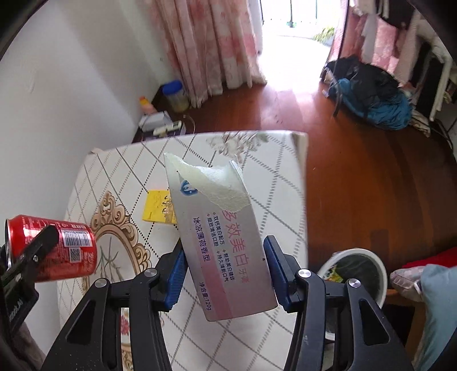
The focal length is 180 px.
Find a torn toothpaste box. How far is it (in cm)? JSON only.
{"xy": [220, 231], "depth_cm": 10.1}
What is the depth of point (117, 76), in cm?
64.8
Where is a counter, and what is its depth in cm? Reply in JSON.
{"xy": [119, 167], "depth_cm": 33.6}
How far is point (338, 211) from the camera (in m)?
0.62
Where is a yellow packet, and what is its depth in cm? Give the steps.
Location: (158, 207)
Edge pixels: (158, 223), (162, 189)
Apparent span = sqrt((162 - 158)**2 + (223 - 189)**2) = 34 px
Physical span ~ 5.7 cm
Distance from the camera = focal length * physical span / apparent span = 180 * 5.7 / 34 = 30.2 cm
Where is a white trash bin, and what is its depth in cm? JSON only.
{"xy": [355, 252], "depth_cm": 32.6}
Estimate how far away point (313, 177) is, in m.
0.70
